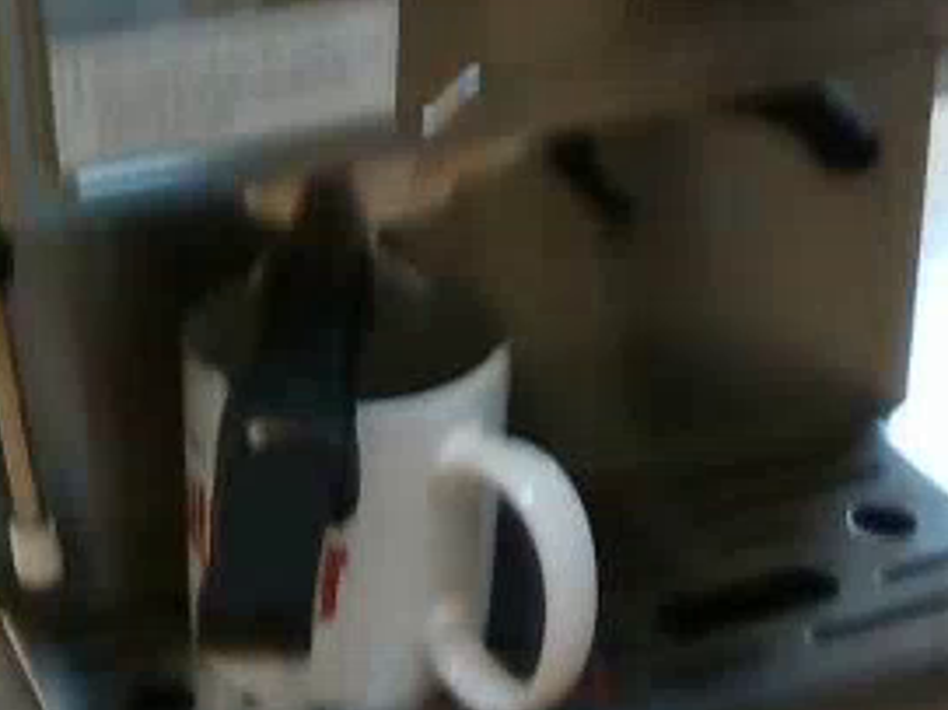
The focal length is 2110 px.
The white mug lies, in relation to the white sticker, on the right side of it in the image.
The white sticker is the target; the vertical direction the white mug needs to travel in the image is up.
